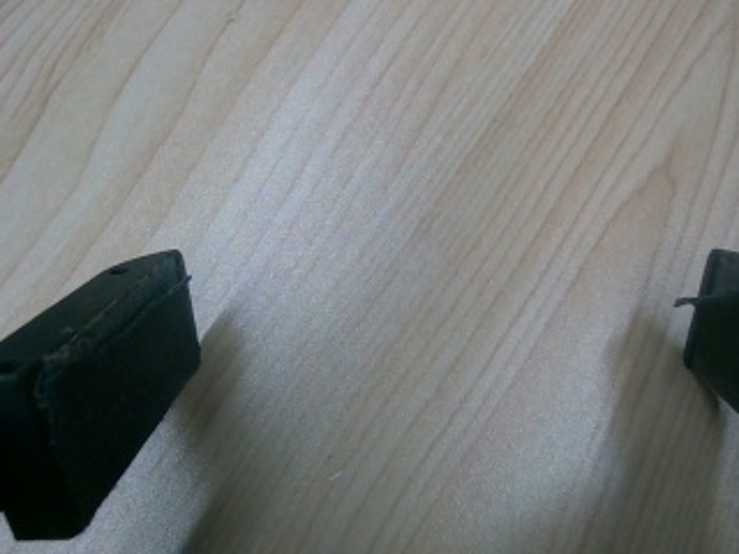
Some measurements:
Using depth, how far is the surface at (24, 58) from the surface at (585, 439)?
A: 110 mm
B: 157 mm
B: 157 mm

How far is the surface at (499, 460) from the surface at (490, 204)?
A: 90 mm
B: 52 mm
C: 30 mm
B: 52 mm

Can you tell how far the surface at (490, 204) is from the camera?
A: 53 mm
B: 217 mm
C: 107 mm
C: 107 mm

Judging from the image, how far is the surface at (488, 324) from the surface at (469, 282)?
9 mm

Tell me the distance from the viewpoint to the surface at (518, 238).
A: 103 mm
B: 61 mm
A: 103 mm

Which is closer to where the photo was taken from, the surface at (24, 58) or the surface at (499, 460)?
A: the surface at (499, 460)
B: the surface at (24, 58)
A: the surface at (499, 460)

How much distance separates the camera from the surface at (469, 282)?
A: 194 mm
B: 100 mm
B: 100 mm

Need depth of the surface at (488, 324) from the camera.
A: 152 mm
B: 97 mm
B: 97 mm

